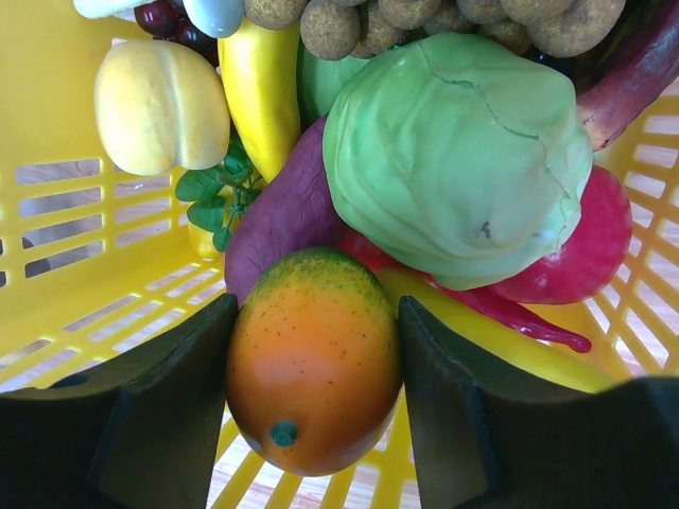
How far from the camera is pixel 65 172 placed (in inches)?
7.86

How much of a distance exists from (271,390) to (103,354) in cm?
11.7

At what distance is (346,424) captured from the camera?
10.5 cm

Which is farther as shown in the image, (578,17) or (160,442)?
(578,17)

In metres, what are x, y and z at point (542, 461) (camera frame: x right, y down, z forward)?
(0.025, 0.026, 0.050)

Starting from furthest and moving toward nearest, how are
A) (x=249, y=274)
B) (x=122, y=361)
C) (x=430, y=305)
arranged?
(x=249, y=274) > (x=430, y=305) > (x=122, y=361)

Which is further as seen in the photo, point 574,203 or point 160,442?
point 574,203

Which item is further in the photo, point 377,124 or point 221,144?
point 221,144

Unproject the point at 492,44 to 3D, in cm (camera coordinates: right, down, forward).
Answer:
(5.2, -6.9, 13.6)

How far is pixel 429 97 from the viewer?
0.395 ft

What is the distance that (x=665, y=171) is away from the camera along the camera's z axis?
19.0cm

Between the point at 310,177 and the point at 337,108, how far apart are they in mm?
50

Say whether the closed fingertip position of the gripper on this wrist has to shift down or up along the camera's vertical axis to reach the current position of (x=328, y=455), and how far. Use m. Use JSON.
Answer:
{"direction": "down", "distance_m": 0.033}

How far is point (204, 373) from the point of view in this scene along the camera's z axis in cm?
10.2

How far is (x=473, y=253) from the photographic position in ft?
0.443

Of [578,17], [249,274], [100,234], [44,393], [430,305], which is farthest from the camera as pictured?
[100,234]

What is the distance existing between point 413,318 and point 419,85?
6.9 centimetres

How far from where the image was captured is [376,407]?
0.110 metres

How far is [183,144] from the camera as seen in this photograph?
7.51 inches

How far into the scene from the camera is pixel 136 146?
0.185 m

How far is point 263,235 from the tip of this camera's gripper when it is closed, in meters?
0.062

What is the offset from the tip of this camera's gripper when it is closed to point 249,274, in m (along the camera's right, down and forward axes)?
(-0.035, -0.009, 0.051)

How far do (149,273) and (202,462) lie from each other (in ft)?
0.555

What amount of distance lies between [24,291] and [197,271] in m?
0.090

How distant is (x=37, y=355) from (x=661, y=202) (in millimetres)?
287

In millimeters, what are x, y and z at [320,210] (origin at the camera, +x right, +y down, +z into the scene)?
(-7, -20, 195)

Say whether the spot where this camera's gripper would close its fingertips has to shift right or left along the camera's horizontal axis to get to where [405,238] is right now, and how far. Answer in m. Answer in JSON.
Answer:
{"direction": "right", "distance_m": 0.030}
